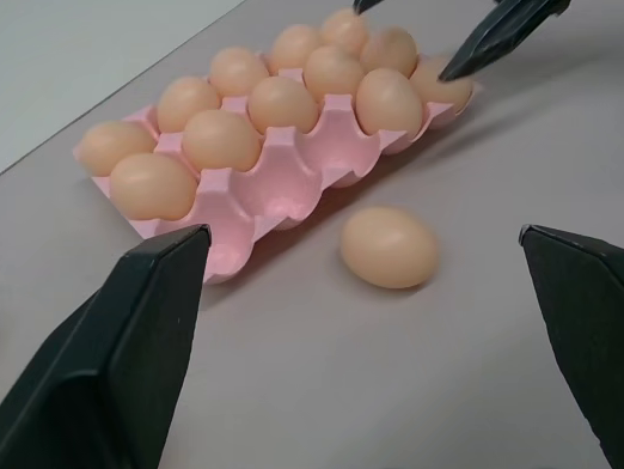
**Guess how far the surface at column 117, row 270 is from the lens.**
about 7.5 centimetres

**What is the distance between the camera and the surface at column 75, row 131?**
about 33.2 centimetres

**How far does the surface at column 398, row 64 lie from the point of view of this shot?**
about 30.6 centimetres

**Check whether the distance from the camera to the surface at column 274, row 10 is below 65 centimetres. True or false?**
true

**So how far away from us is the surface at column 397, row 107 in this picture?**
about 26.3 centimetres

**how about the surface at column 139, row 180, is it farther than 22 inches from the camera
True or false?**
false

